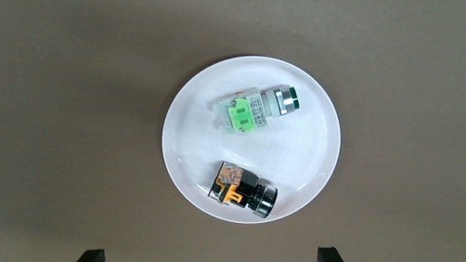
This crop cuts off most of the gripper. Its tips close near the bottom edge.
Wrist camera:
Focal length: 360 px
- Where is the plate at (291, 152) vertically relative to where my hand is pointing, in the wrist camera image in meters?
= 0.002 up
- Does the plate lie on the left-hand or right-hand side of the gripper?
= right
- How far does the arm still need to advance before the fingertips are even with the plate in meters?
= 0.227
